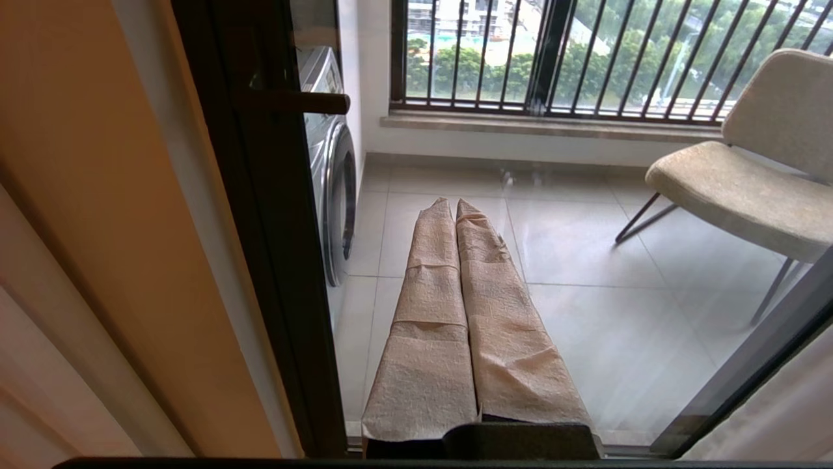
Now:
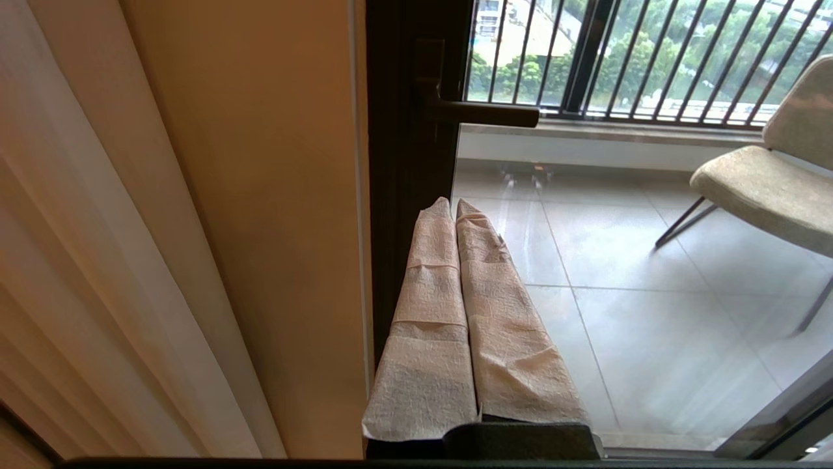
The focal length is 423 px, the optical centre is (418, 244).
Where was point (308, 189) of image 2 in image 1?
[131, 182]
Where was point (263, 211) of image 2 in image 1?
[96, 205]
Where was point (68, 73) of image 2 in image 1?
out of view
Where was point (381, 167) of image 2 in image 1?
[228, 160]
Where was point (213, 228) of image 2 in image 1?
[54, 224]
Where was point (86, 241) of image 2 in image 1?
out of view
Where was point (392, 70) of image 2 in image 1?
[210, 61]
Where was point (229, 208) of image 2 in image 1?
[62, 203]
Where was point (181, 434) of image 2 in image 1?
[37, 430]
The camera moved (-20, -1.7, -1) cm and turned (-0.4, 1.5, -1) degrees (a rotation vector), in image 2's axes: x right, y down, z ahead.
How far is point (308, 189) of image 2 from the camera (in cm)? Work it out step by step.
Same point in image 1: (131, 182)
Lens distortion: small
Without the rotation = (131, 182) rotated by (0.4, -1.5, 1) degrees = (115, 173)
Disparity in x = 115 - 308 = -193 px
Pixels from centre = 115 - 418 = -303 px
Depth = (focal length * move right - pixels from centre * move ahead) / disparity = (423 * (-20) - (-303) * (-1)) / (-193) = (-8460 - 303) / (-193) = -8763 / (-193) = 45.4 cm
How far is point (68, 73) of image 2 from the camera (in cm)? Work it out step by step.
Same point in image 1: out of view, so can't triangulate
Depth by eye ~ 29.8 cm
